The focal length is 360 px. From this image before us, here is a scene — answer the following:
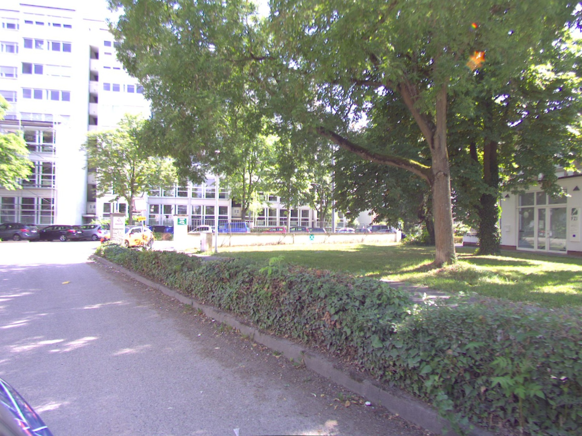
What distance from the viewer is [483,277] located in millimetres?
8415

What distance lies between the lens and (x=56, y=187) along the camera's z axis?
128 feet

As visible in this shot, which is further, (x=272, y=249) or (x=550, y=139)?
(x=272, y=249)

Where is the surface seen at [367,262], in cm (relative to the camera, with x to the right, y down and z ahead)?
(251, 141, 1186)

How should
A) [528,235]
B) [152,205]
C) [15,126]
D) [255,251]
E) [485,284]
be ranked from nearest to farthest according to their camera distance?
[485,284] < [255,251] < [528,235] < [15,126] < [152,205]

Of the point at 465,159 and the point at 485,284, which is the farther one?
the point at 465,159

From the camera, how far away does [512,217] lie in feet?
69.0

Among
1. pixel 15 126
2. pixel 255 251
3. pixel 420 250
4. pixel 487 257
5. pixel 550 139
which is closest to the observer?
pixel 550 139

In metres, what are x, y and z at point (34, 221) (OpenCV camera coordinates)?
(-26.80, 0.38, 38.42)

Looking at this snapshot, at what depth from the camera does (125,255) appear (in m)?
12.8

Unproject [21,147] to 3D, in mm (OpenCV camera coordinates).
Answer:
(-23275, -5946, 31812)

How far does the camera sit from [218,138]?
7.73 meters

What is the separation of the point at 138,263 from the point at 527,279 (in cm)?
991

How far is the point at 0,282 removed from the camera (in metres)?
9.52

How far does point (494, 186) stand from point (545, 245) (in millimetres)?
11396

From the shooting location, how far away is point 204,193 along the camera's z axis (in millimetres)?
50215

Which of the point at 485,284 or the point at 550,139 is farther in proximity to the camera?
the point at 550,139

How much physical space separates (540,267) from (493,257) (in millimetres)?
3677

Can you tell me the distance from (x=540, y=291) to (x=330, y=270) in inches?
191

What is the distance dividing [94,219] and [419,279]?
47.9 metres

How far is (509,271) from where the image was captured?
30.2 feet

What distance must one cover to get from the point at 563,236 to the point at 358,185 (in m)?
13.7

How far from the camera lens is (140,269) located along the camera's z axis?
31.2ft
